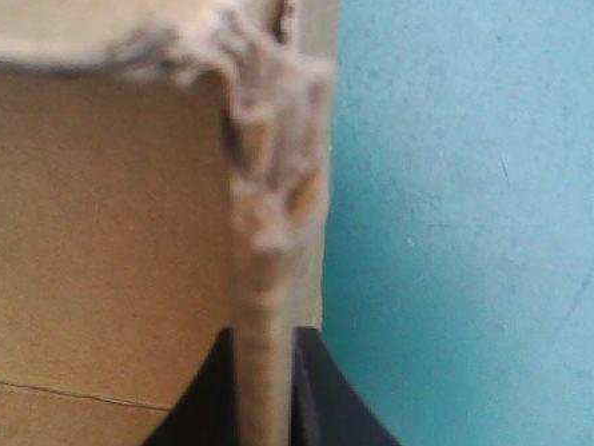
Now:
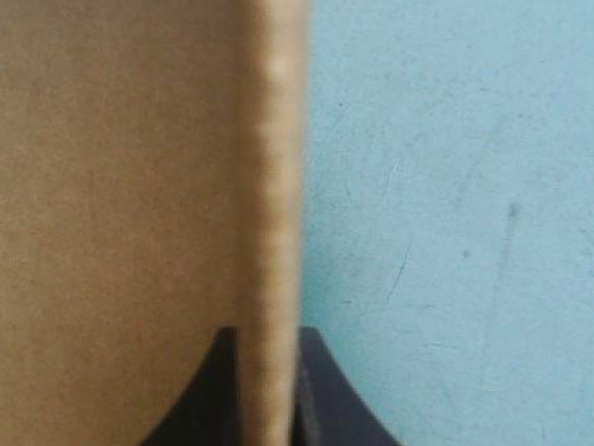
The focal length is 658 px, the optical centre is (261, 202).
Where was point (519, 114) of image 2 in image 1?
out of view
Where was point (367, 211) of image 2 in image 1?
[535, 198]
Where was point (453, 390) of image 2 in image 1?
out of view
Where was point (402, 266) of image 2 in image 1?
[588, 282]
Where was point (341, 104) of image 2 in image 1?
[498, 34]
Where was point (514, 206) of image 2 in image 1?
out of view
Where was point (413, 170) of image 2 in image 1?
out of view
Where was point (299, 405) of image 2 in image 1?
on the gripper
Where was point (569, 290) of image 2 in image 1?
out of view
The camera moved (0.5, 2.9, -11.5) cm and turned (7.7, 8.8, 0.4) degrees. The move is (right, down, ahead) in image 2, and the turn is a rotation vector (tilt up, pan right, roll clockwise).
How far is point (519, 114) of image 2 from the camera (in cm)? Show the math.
In image 1: out of view, so can't triangulate
Estimated depth ≈ 40.1 cm
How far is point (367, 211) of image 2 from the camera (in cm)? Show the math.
In image 1: (535, 198)
Lens distortion: small
Without the rotation = (535, 198) rotated by (-7.7, -8.8, -0.4) degrees = (424, 284)
Shift in y = 284 - 211 = 73 px
Pixels from centre = 284 - 202 = 82 px
Depth = (focal length · move down - pixels from centre · move ahead) / shift = (658 · 2.9 - 82 · (-11.5)) / 73 = (1908.2 - (-943)) / 73 = 2851.2 / 73 = 39.1 cm
